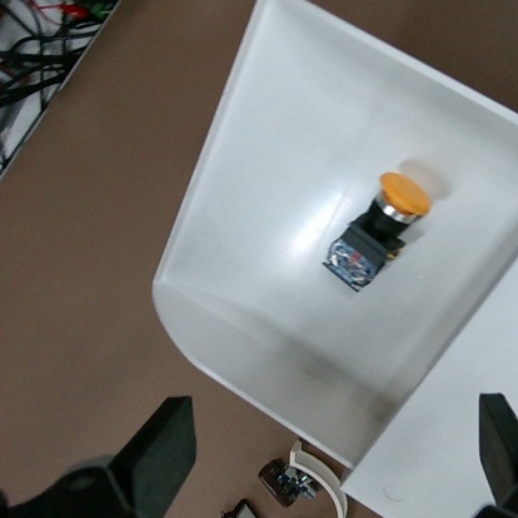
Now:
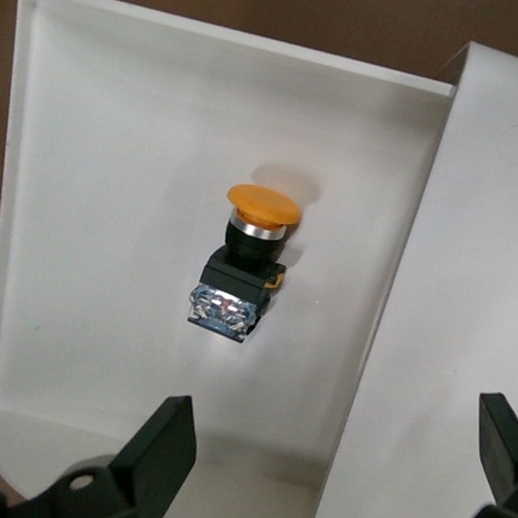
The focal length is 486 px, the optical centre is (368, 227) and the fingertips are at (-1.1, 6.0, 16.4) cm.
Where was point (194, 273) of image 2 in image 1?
[337, 229]
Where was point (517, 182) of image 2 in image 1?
out of view
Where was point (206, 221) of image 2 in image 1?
[354, 190]
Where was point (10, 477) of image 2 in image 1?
[171, 335]
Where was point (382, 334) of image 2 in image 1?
[465, 332]
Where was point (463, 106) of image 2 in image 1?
out of view
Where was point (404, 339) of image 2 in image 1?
[482, 339]
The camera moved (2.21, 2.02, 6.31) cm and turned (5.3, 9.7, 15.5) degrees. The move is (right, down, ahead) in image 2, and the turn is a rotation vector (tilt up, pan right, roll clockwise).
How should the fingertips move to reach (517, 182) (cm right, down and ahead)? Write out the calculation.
Same point in image 1: out of view, so can't triangulate
Estimated depth ≈ 18.8 cm
Right of the camera = (x − centre x) × depth / focal length = (517 − 368) × 18.8 / 486 = 5.8 cm
Down from the camera = (y − centre y) × depth / focal length = (182 − 227) × 18.8 / 486 = -1.7 cm
Offset = (right, down, depth) − fingertips = (5.8, -1.7, 18.8) − (-1.1, 6.0, 16.4) = (6.9, -7.7, 2.4) cm
Between the fingers? no
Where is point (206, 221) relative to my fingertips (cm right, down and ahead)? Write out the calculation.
Same point in image 1: (354, 190)
Lens distortion: small
Corrected for the turn = (354, 190) rotated by (-5.3, -9.7, -15.5) degrees = (268, 251)
Disparity in x = 268 − 206 = 62 px
Pixels from centre = 268 − 368 = -100 px
Depth = (focal length × move right − pixels from centre × move ahead) / disparity = (486 × 2.21 − (-100) × 6.31) / 62 = (1074.06 − (-631)) / 62 = 1705.06 / 62 = 27.5 cm
Right of the camera = (x − centre x) × depth / focal length = (206 − 368) × 27.5 / 486 = -9.2 cm
Down from the camera = (y − centre y) × depth / focal length = (221 − 227) × 27.5 / 486 = -0.3 cm
Offset = (right, down, depth) − fingertips = (-9.2, -0.3, 27.5) − (-1.1, 6.0, 16.4) = (-8.1, -6.3, 11.1) cm
Between the fingers? no
